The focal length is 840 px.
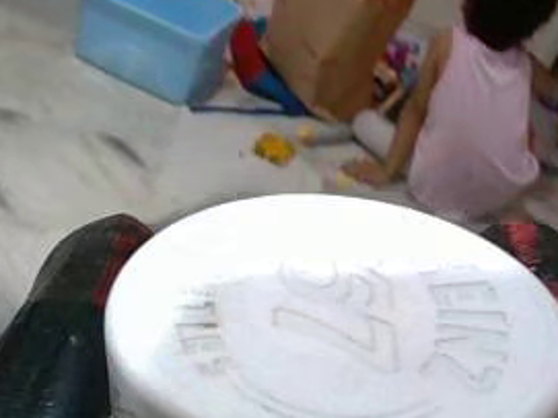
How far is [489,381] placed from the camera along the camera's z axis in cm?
6.1

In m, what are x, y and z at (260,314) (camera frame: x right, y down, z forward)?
(-0.001, 0.008, 0.065)

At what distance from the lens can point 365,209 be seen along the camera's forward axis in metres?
0.102

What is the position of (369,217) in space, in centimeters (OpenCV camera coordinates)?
(0.9, 0.1, 8.0)

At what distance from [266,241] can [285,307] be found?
1.0cm

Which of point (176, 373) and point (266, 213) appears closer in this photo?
point (176, 373)

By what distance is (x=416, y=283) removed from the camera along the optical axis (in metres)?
0.070

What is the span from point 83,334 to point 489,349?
0.032 m

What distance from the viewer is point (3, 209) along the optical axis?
1265mm

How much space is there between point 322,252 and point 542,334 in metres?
0.019

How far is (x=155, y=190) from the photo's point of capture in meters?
1.421

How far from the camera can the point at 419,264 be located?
0.072 meters

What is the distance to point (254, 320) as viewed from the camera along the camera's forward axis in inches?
2.55

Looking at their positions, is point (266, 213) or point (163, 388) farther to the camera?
point (266, 213)

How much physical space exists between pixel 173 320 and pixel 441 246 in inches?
0.97

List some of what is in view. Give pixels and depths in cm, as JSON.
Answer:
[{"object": "bottle", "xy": [340, 412], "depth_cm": 5.8}]

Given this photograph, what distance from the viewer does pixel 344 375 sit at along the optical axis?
2.39 inches
